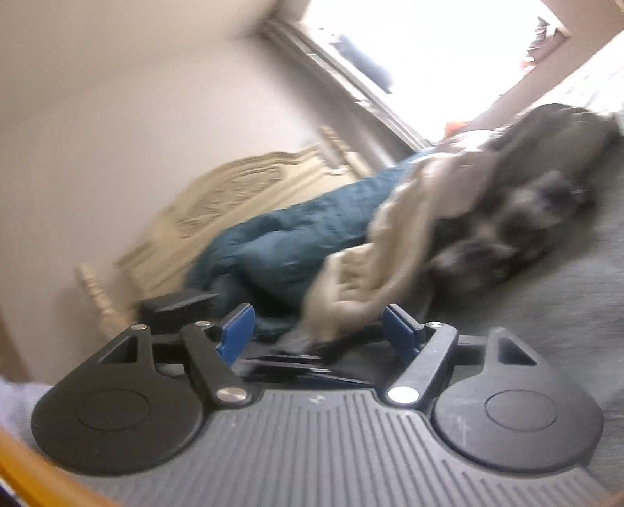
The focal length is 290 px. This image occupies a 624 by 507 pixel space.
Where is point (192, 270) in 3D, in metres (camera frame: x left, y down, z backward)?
(0.576, 0.097, -1.223)

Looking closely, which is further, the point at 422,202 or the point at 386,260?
the point at 386,260

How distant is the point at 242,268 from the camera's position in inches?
39.84

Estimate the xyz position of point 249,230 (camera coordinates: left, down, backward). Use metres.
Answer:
(0.324, -0.083, -1.307)

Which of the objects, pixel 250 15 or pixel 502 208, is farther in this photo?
pixel 250 15

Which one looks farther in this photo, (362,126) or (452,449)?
(362,126)

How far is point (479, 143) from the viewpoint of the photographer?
348 millimetres

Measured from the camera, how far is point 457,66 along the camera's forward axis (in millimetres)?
1921

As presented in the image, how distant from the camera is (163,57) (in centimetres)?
179.2

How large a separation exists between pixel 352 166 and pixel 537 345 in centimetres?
197.7

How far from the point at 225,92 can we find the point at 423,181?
202.2cm

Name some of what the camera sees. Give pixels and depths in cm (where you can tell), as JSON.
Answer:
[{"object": "bright window", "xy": [429, 51]}, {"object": "cream garment", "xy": [371, 249], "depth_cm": 51.3}, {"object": "teal blanket", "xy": [288, 233], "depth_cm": 102.7}, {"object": "carved cream headboard", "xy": [233, 187], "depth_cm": 158.9}]

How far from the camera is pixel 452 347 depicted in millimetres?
79

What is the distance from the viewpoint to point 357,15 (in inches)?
84.30

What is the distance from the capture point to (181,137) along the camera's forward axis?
5.287 ft

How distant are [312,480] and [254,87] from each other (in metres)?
2.452

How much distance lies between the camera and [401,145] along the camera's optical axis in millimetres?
2086

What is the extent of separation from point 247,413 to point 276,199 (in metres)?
1.666
